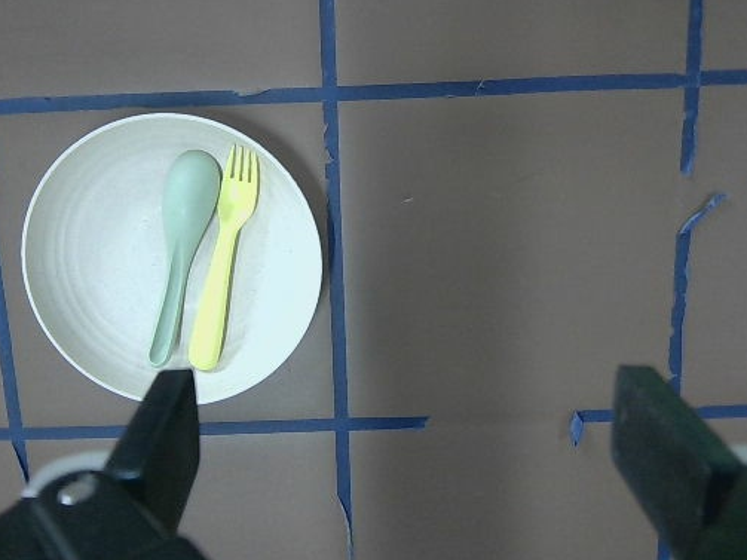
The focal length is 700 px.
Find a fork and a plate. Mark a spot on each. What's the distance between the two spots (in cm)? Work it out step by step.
Fork: pixel (241, 174), depth ≈ 46.0 cm
Plate: pixel (92, 233), depth ≈ 47.9 cm
Difference in the image plane ≈ 11.3 cm
Depth difference = 47.9 - 46.0 = 1.9 cm
Total distance = √(difference in the image plane² + depth difference²) = √(11.3² + 1.9²) = 11.5 cm
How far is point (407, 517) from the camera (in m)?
0.517
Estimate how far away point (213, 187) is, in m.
0.466
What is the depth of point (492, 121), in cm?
46.1
